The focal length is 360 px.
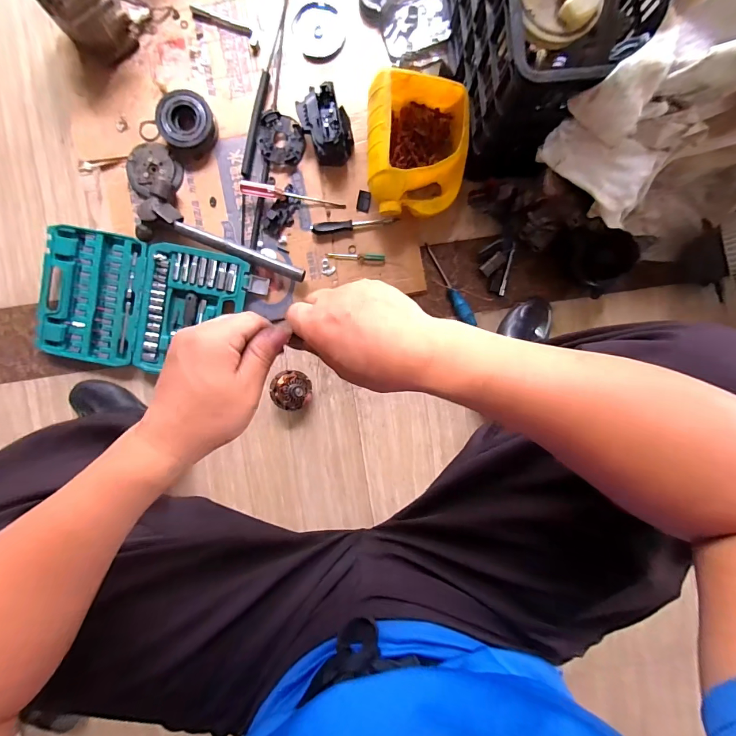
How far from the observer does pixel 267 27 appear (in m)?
0.719

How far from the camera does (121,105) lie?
2.381 ft

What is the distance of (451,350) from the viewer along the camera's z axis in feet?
0.793

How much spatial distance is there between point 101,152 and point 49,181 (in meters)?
0.128

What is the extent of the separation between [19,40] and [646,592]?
132.8 cm

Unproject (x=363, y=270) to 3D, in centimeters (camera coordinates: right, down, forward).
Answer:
(-0.9, -19.6, 73.2)

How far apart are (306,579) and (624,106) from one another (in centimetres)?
70.9

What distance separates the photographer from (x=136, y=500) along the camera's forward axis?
0.248 metres

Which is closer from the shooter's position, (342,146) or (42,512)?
(42,512)

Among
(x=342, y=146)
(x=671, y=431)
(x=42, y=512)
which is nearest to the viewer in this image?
(x=671, y=431)

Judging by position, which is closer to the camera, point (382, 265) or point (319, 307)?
point (319, 307)

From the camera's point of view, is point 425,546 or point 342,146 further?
point 342,146

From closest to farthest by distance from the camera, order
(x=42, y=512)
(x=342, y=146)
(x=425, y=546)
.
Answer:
(x=42, y=512) → (x=425, y=546) → (x=342, y=146)

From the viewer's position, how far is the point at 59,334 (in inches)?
28.54

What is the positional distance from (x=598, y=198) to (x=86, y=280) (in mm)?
926

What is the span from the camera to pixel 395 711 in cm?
24.0

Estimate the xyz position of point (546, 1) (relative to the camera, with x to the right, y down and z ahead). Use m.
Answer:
(0.239, -0.489, 0.486)

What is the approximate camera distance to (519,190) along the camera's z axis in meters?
0.709

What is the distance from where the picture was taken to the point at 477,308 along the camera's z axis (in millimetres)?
769

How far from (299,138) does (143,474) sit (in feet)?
2.311

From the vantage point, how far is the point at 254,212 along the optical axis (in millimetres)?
728

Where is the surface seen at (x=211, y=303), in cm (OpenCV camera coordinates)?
(-30.7, -12.6, 71.6)

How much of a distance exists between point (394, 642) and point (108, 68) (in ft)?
3.538
